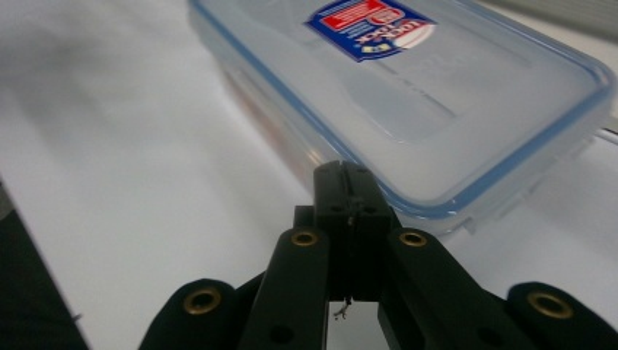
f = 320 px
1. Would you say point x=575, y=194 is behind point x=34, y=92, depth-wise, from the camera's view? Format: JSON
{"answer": false}
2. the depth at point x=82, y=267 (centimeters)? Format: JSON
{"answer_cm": 15.7}
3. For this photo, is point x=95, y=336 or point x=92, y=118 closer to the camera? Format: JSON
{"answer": "point x=95, y=336"}
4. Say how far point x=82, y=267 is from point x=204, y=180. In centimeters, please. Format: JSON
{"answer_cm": 7.4}
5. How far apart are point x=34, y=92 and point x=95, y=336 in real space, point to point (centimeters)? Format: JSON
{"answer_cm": 20.4}
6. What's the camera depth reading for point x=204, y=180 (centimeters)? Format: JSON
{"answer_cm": 18.7}
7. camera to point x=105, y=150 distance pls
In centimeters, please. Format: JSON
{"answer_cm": 20.3}
